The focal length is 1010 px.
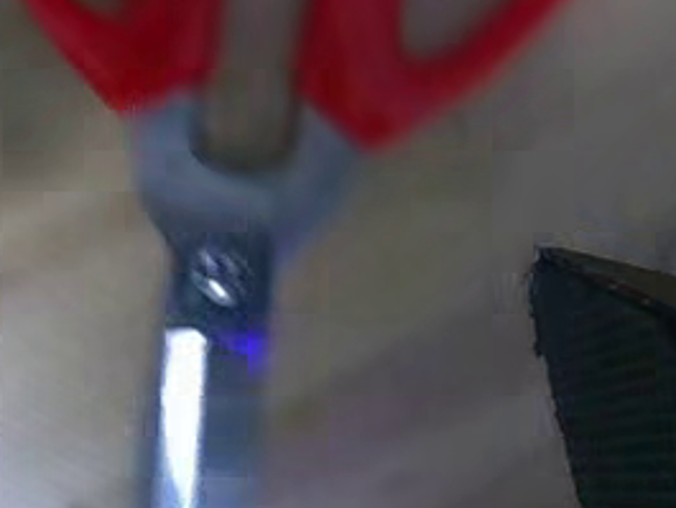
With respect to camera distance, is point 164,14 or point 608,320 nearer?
point 608,320

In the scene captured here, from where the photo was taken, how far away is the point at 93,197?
0.385 ft

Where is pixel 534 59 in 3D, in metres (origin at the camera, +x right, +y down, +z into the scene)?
(0.024, -0.024, 0.129)

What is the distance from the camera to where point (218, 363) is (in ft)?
0.40

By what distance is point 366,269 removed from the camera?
12.4cm

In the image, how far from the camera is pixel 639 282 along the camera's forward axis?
9.4 centimetres

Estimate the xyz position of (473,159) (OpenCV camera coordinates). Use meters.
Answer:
(0.016, -0.012, 0.128)

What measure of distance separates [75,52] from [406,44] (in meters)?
0.04

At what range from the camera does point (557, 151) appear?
0.13 m

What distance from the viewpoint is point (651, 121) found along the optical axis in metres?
0.14

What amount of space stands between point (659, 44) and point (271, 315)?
0.06 meters

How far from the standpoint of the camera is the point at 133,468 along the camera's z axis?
12.1 cm

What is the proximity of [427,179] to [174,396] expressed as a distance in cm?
4.0

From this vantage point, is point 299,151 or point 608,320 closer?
point 608,320

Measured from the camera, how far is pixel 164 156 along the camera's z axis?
0.12 m

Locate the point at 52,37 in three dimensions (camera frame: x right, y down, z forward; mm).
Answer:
(-33, -25, 112)

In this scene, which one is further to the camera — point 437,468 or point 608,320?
point 437,468

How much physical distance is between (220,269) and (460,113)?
35mm

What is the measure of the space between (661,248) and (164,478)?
2.73 inches

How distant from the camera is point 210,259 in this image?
0.12 metres
